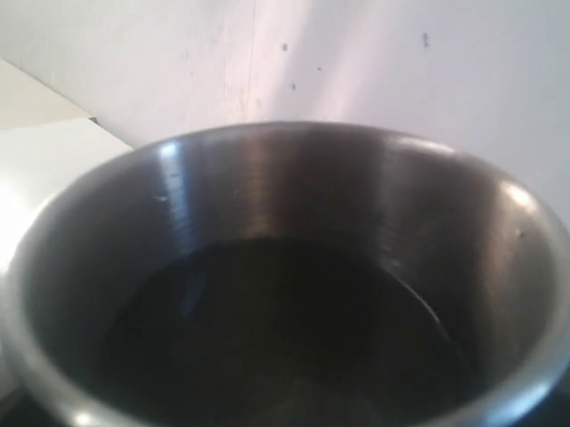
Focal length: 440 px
foreground pick, the point at (221, 60) vs the point at (297, 32) = The point at (297, 32).
the point at (517, 60) distance from the point at (347, 104) = 16.8 centimeters.
farther of the point at (347, 104) and the point at (472, 104) = The point at (347, 104).
